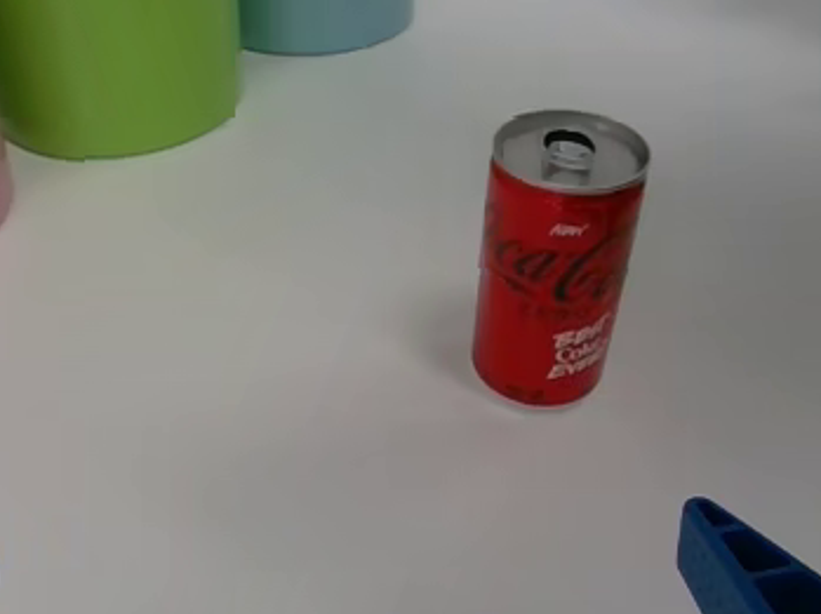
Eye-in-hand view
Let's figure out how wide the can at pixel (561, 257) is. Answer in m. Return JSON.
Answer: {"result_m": 0.051}
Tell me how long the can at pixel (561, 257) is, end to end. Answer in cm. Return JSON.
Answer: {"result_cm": 10.9}
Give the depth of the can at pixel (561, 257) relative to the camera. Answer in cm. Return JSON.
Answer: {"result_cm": 30.6}
